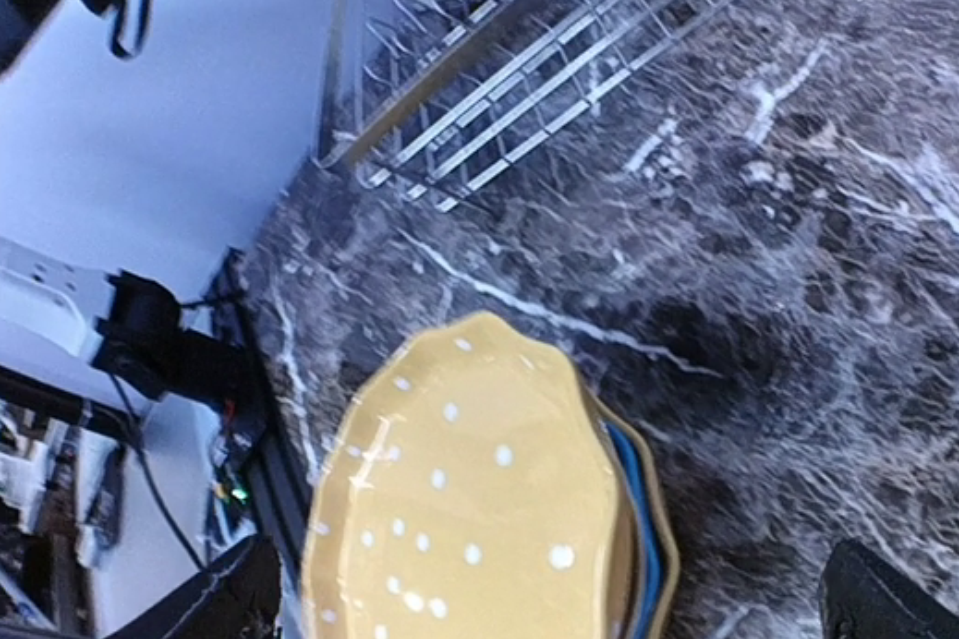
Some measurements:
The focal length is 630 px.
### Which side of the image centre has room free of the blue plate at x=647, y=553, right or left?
Left.

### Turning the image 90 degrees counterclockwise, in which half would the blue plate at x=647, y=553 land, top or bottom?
Top.

